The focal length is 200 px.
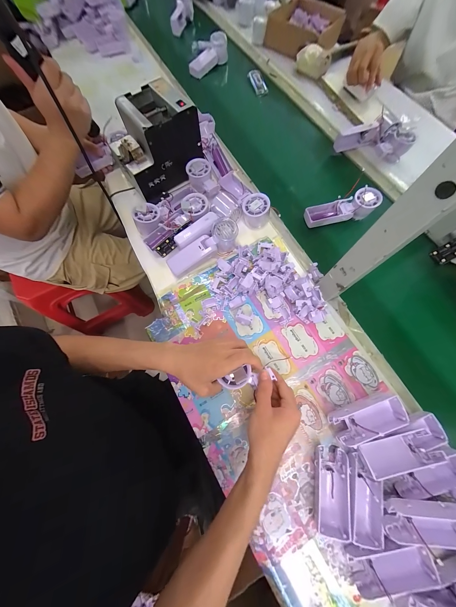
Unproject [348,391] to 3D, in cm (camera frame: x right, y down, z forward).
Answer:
(22.0, 16.1, 37.1)

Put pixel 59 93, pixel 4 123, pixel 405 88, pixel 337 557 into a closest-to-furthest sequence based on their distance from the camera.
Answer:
pixel 337 557
pixel 59 93
pixel 4 123
pixel 405 88

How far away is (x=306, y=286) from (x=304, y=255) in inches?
4.88

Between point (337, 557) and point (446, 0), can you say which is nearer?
point (337, 557)

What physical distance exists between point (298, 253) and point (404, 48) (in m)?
0.912

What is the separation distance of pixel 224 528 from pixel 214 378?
168 millimetres

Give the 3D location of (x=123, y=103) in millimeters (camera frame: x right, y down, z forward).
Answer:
(-223, -429, 436)

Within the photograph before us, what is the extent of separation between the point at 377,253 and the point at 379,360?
233 mm

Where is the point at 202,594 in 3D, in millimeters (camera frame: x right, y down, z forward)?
(-26, 303, 211)

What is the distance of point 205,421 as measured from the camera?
365mm

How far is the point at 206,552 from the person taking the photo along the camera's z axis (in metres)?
0.236

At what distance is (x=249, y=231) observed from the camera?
0.487 meters

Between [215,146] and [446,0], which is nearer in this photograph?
[215,146]

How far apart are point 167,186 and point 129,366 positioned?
43.6 centimetres

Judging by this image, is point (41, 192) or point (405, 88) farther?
point (405, 88)

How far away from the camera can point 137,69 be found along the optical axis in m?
0.758

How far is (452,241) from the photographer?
1.500 ft

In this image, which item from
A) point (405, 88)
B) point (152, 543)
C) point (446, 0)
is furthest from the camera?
point (405, 88)

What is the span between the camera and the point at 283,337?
403 millimetres

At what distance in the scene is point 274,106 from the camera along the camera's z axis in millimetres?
716

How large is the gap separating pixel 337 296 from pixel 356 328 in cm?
7.3

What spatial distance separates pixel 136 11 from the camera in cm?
102.0

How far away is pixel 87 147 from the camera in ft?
1.754
